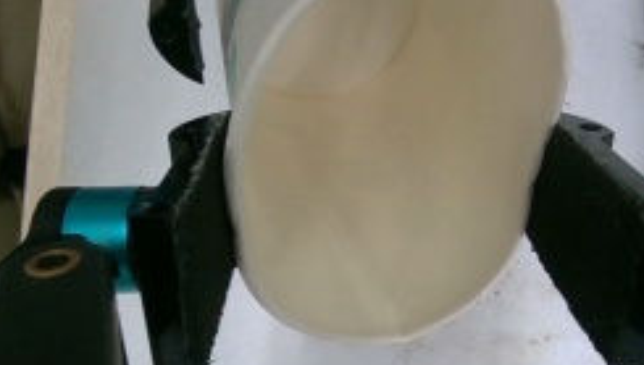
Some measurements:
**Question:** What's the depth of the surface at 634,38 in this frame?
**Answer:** 27.0cm.

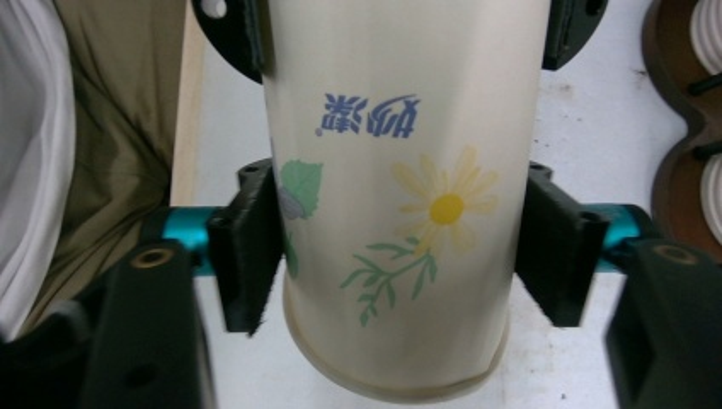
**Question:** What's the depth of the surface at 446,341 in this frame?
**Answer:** 8.4cm.

